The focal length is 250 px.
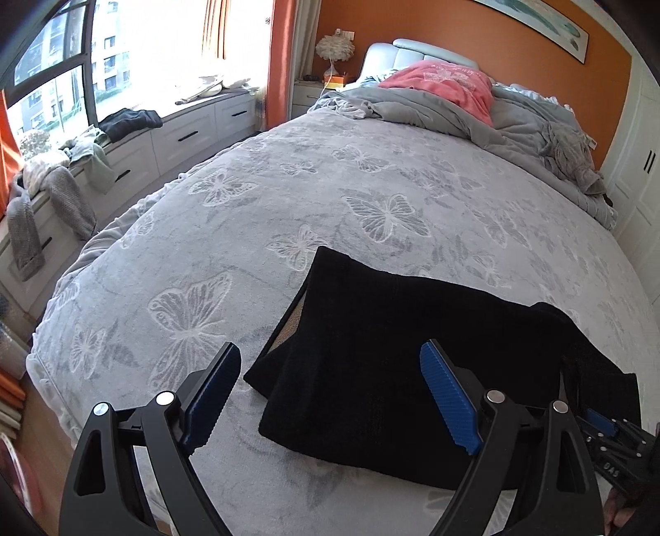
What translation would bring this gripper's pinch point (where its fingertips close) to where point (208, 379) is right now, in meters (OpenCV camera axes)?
(-0.046, 0.003, -0.048)

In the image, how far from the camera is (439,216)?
390 millimetres

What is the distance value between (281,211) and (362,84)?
132.2cm

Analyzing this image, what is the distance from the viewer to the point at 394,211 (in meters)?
0.374

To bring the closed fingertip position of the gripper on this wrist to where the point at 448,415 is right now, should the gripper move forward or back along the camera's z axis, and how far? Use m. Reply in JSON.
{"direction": "back", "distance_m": 0.053}

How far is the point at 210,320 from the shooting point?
0.718ft

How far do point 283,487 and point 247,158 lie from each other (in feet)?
1.642

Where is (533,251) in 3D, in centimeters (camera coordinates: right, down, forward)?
(39.7, -5.2, 38.8)

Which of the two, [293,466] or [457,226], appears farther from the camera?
[457,226]

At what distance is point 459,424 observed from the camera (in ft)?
0.222

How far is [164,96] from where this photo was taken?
1004 millimetres

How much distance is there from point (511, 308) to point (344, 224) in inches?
9.15

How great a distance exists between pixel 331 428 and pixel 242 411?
0.072 m

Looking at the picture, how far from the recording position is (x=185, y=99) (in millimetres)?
992

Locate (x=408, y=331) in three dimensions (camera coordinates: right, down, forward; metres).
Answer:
(0.064, 0.045, 0.206)

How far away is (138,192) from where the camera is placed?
0.896 meters

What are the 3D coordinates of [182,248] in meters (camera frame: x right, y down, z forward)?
(-0.179, -0.035, 0.270)

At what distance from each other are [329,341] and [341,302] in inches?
1.34

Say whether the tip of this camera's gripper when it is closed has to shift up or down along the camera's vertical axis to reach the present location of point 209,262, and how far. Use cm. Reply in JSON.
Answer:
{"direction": "up", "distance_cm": 5.2}

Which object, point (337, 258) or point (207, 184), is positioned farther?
point (207, 184)

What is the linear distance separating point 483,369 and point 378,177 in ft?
1.206

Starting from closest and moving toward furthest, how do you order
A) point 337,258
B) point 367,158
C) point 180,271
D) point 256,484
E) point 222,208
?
point 256,484 < point 337,258 < point 180,271 < point 222,208 < point 367,158

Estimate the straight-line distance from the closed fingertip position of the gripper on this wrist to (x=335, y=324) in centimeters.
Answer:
7.3

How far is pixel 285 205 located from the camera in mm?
345

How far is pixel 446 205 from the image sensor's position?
0.421m

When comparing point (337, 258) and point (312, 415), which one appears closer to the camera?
point (312, 415)

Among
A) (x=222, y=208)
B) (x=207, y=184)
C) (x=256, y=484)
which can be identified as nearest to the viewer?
(x=256, y=484)
